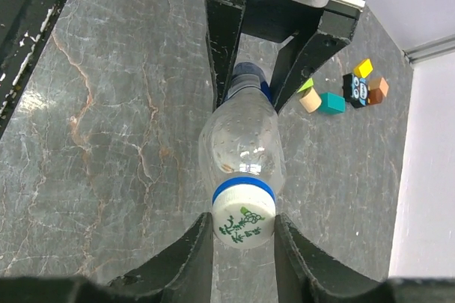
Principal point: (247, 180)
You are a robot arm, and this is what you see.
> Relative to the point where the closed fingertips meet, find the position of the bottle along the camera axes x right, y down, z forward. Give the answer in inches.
[-0.1, -1.2, 1.0]
